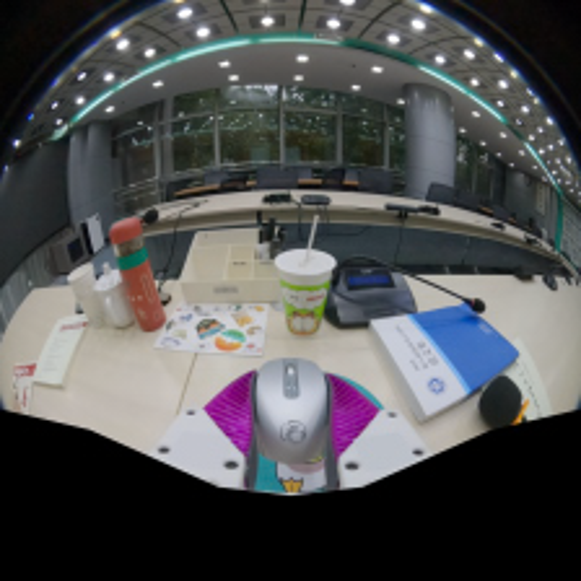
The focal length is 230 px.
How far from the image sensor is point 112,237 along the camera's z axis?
11.49 inches

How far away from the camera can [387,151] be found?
14.670 feet

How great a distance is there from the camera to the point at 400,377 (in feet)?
0.94

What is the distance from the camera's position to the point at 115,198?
3.76 meters

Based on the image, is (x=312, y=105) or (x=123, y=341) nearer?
(x=123, y=341)

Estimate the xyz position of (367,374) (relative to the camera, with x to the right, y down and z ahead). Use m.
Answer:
(0.117, 0.130, 0.317)

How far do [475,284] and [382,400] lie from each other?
0.59 m

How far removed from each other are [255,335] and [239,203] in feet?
4.56

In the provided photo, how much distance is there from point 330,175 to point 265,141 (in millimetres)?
2576

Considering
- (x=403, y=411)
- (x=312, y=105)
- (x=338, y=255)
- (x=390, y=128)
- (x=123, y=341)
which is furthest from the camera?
(x=390, y=128)

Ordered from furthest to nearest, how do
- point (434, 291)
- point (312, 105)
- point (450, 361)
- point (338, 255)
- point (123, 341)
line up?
1. point (312, 105)
2. point (338, 255)
3. point (434, 291)
4. point (123, 341)
5. point (450, 361)

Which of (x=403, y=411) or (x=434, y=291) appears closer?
(x=403, y=411)

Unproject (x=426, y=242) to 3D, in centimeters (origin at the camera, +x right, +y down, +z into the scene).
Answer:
(126.1, -43.9, 180.5)

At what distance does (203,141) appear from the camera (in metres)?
3.84

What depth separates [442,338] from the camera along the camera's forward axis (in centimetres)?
33.6

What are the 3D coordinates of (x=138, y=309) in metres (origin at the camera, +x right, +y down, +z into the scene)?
(-0.292, 0.039, 0.364)

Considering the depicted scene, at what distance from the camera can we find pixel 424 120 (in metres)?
2.42

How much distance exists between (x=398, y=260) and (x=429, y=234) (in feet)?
1.34

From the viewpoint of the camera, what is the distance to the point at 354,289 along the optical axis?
447 mm

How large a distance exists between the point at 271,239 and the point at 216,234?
6.27 inches

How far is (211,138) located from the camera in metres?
3.85

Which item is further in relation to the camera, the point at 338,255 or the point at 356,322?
the point at 338,255

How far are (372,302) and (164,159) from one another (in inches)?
211.70
